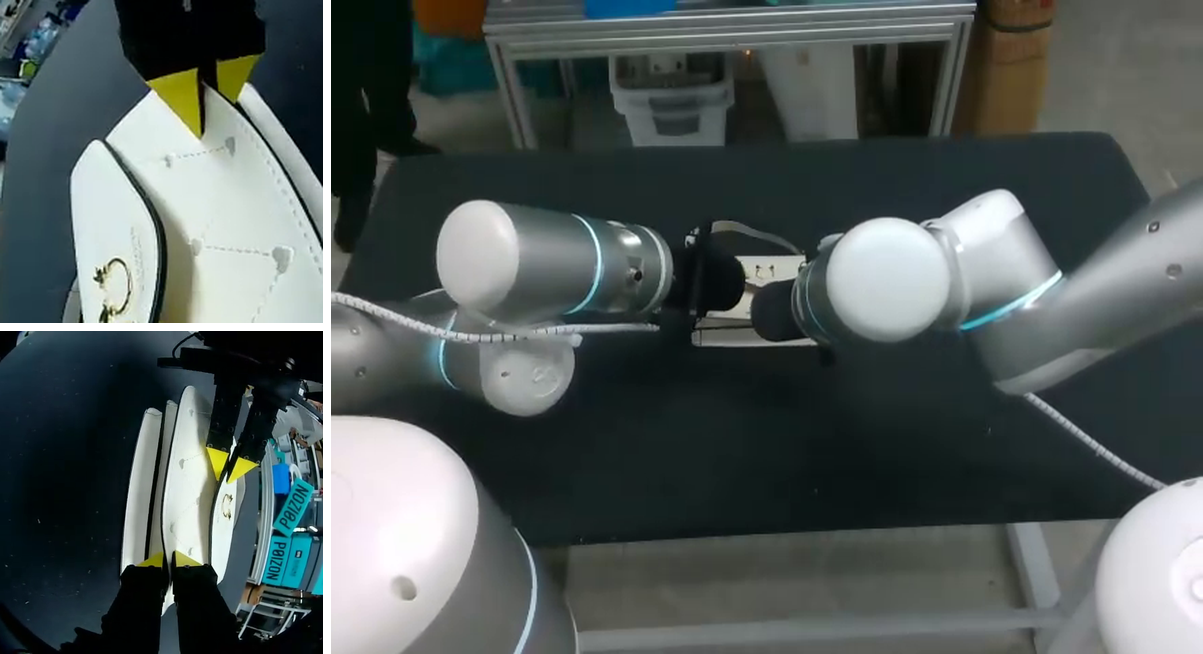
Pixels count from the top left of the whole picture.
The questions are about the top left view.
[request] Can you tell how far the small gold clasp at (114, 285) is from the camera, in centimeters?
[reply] 13.8 cm
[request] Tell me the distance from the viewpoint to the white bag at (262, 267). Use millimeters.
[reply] 90 mm
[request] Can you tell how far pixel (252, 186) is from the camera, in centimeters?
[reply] 10.6 cm
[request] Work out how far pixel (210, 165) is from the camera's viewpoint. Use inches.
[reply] 5.0 in
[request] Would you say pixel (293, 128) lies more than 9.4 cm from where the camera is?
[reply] yes
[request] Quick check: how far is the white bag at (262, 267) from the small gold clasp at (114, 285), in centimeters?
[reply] 7.7 cm
